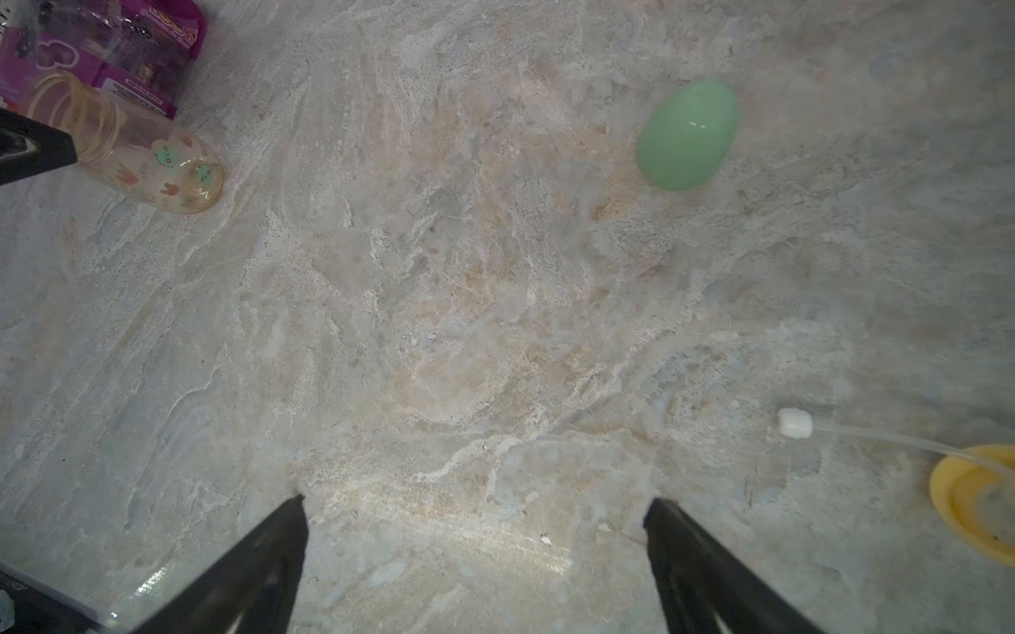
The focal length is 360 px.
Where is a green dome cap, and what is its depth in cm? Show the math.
Pixel: (689, 135)
Edge pixels: (655, 111), (725, 157)
Apparent span = √((725 - 655)² + (157 - 111)²) = 84 px
Real span ≈ 5.6 cm
Distance = focal length · real span / apparent span = 360 · 5.6 / 84 = 24.0 cm
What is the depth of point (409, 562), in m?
0.28
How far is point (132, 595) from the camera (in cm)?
32.0
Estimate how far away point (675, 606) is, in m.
0.08
